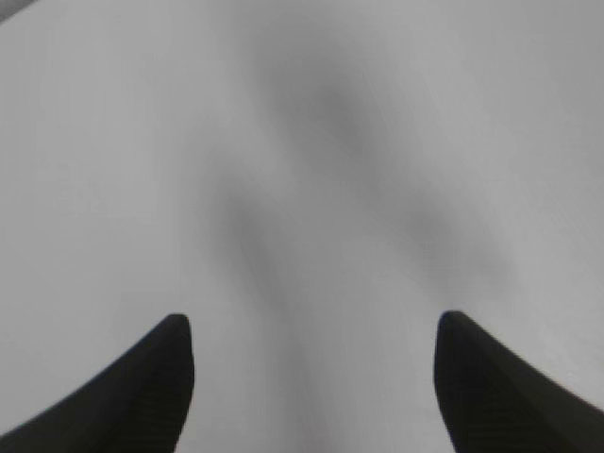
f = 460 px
the spot at pixel (549, 46) vs the spot at pixel (98, 74), which is further away

spot at pixel (98, 74)

Distance between the spot at pixel (398, 292) and the spot at pixel (549, 46) please
(Unit: cm) Leave out the unit.

13

Of the two, the spot at pixel (398, 292) and the spot at pixel (105, 282), which is closest to the camera?

spot at pixel (398, 292)

